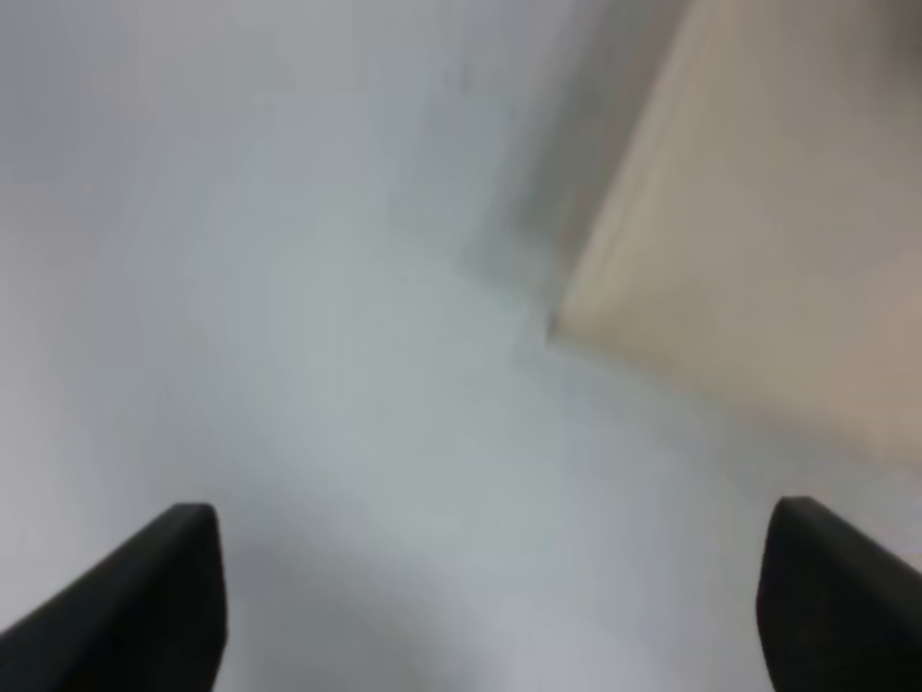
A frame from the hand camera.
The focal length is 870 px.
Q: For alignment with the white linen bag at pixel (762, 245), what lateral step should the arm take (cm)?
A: right 11.2 centimetres
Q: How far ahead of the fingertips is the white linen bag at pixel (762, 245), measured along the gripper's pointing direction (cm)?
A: approx. 22.8 centimetres
